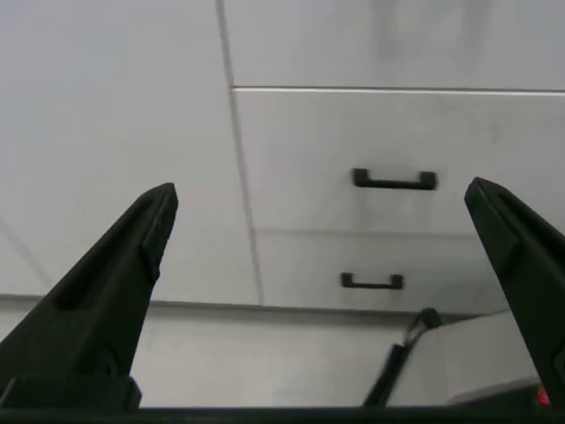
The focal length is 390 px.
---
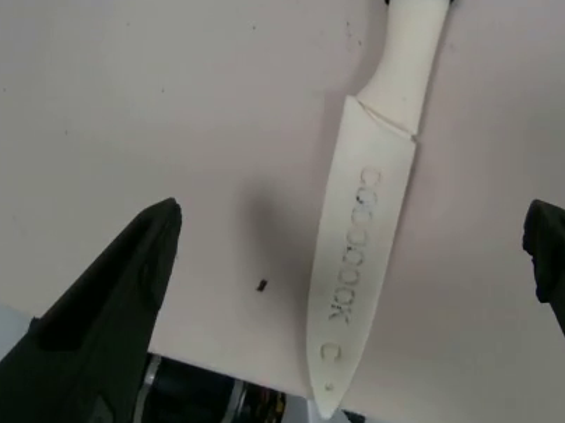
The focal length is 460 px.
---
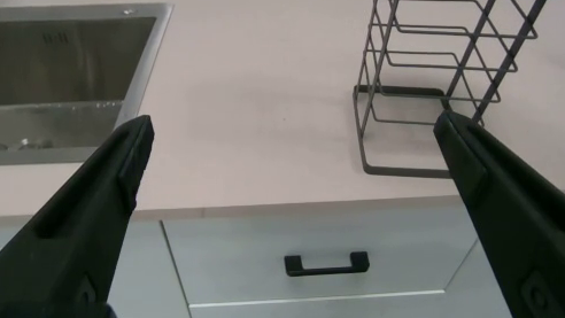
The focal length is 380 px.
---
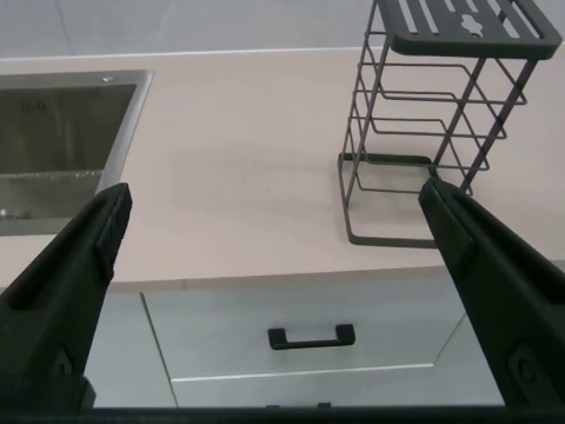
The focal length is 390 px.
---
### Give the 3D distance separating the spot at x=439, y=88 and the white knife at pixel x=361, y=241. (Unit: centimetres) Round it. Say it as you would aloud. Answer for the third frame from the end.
Six centimetres.

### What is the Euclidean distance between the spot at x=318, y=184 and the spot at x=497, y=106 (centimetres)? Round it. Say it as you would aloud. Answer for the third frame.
Twenty-nine centimetres.

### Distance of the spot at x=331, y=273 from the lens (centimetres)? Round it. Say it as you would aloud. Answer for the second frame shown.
Seventeen centimetres.

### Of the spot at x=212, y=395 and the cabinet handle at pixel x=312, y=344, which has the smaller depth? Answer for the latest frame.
The cabinet handle at pixel x=312, y=344.

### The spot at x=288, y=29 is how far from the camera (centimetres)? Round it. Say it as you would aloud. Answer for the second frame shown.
Seventeen centimetres.

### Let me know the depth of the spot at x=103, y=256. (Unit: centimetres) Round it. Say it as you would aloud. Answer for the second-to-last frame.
Nine centimetres.

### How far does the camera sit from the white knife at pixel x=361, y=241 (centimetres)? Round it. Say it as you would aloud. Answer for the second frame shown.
Sixteen centimetres.

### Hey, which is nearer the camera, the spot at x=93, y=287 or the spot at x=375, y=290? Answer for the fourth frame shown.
The spot at x=93, y=287.

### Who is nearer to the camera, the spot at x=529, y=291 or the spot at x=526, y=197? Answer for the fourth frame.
The spot at x=529, y=291.

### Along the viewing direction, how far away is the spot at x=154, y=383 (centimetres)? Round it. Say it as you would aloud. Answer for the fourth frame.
Fifty-three centimetres.

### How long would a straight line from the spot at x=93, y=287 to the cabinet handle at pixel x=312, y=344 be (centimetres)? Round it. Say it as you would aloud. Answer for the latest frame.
Forty-two centimetres.

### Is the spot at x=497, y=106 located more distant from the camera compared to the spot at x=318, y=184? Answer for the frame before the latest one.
Yes.

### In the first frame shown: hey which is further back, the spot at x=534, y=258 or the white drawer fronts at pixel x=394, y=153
The white drawer fronts at pixel x=394, y=153.

